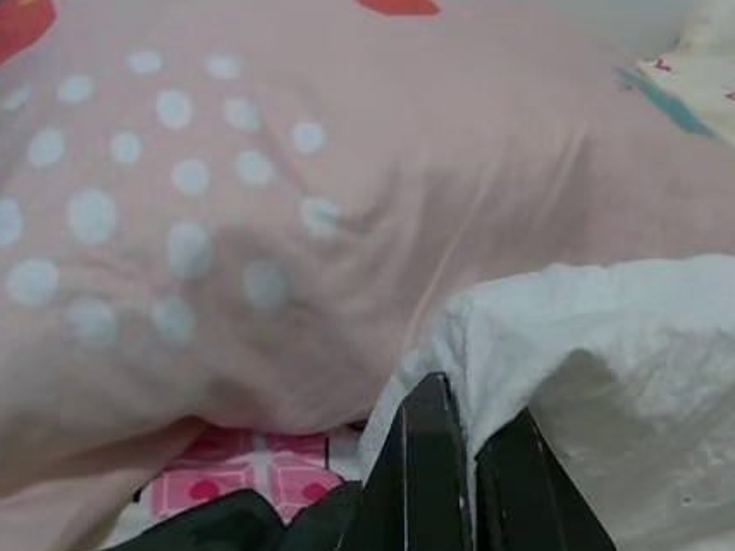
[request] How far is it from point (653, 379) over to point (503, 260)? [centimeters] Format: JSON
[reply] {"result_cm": 15.8}
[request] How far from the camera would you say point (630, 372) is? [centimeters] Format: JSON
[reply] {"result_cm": 9.5}
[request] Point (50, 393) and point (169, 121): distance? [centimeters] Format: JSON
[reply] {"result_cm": 9.1}
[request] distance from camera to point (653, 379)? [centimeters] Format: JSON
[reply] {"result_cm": 9.7}
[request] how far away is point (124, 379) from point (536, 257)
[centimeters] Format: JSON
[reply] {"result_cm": 15.0}
